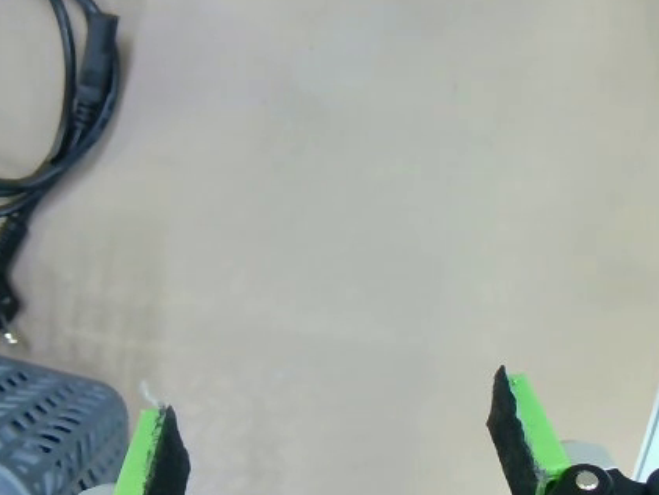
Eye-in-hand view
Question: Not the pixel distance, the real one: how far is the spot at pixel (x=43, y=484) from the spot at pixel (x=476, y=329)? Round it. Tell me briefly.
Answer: Somewhere around 22 centimeters.

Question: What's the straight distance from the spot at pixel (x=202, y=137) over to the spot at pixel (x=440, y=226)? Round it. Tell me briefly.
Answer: The distance is about 13 centimeters.

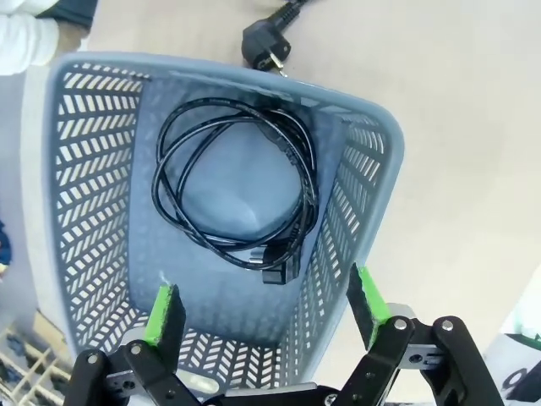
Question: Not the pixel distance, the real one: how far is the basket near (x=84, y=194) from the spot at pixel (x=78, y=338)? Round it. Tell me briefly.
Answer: Somewhere around 15 centimeters.

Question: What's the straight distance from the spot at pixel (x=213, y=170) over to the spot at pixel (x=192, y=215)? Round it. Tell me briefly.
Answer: The distance is about 5 centimeters.

